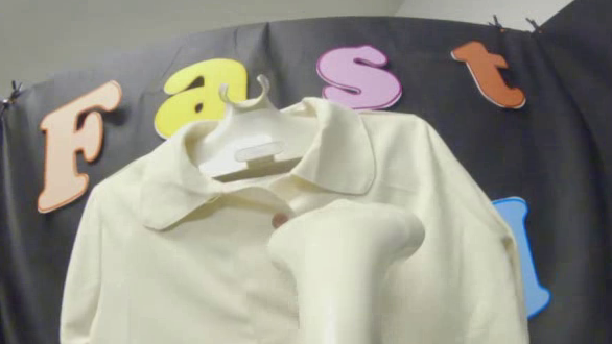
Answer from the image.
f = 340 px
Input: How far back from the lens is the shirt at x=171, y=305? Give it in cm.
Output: 24.6 centimetres
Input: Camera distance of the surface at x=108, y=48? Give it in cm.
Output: 191.3 centimetres
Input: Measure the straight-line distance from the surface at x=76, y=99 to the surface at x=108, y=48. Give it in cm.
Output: 159.6 centimetres
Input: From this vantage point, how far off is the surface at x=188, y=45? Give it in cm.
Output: 86.2 centimetres
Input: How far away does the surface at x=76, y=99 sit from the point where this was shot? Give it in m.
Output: 0.742 metres
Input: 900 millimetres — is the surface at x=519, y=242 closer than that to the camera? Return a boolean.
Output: true
